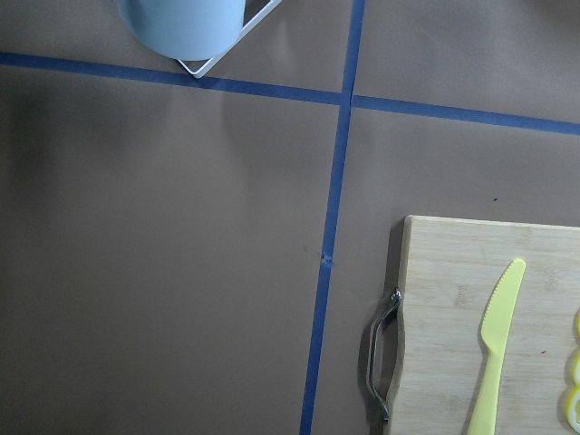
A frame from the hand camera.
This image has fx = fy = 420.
- distance from camera to pixel (528,340): 0.343 m
- depth of pixel (350,395): 0.356 m
- camera range to pixel (237,124): 0.337 m
- pixel (172,214) z distance from camera: 0.339 m
- depth reading for pixel (135,107): 0.332 m
- pixel (411,294) camera distance: 0.338 m
- distance camera to pixel (351,217): 0.346 m
- est. distance pixel (350,395) to pixel (528,340): 0.153 m
